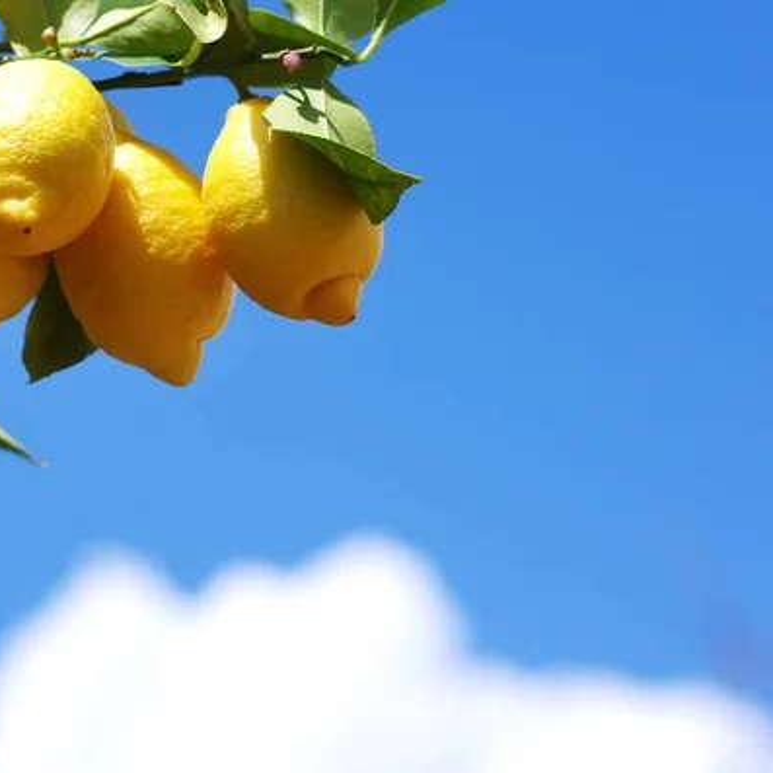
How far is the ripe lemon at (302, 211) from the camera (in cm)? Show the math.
Endpoints: (212, 148), (360, 300)
True span ≈ 6.8 cm
Apparent span = √((360 - 212)² + (300 - 148)²) = 212 px
Focal length ≈ 3080 px
Distance = focal length · true span / apparent span = 3080 · 6.8 / 212 = 98.8 cm
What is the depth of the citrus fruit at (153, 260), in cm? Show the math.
Endpoints: (191, 173), (98, 348)
True span ≈ 6.5 cm
Apparent span = √((191 - 98)² + (348 - 173)²) = 198 px
Distance = focal length · true span / apparent span = 3080 · 6.5 / 198 = 101.1 cm
